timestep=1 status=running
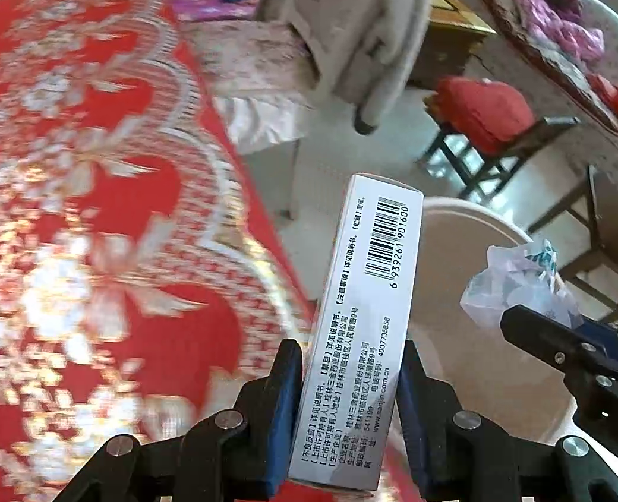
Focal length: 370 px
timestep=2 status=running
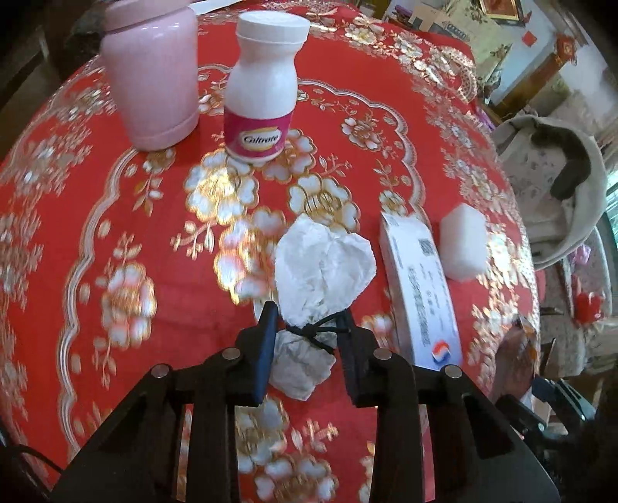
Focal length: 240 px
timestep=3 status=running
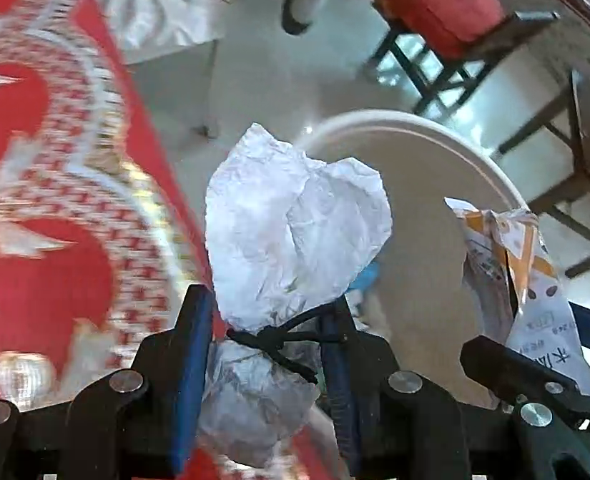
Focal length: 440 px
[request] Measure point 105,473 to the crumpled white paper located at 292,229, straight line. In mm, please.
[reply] 80
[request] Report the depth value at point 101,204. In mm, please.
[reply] 190
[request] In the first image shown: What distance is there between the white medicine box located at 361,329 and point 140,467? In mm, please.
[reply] 69
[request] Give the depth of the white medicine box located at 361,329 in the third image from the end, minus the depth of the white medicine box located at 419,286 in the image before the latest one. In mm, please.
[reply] -44
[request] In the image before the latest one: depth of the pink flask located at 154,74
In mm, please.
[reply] 92
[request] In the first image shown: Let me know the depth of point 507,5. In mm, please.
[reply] 1669
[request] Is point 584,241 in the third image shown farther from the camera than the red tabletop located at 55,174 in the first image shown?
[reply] yes
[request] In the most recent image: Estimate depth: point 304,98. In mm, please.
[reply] 1218
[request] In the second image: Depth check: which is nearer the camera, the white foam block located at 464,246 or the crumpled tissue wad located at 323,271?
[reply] crumpled tissue wad
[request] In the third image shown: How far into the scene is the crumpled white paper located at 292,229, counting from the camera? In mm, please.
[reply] 119
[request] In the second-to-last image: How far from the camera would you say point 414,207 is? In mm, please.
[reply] 198
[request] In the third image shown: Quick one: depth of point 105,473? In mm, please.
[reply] 55
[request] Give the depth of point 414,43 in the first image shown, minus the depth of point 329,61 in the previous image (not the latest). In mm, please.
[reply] 290
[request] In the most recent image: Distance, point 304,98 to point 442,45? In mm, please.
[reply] 425
